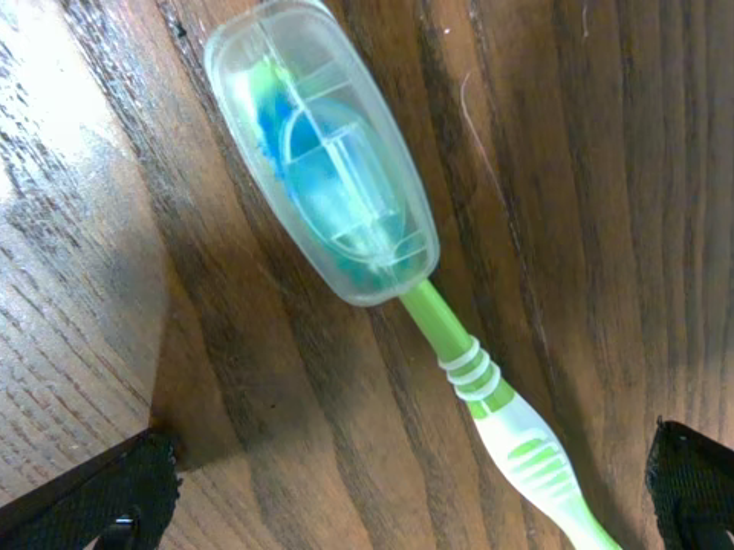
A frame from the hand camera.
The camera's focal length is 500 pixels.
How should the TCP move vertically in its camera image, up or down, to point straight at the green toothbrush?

The answer is up.

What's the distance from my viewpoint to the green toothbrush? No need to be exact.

Its depth is about 7 cm.

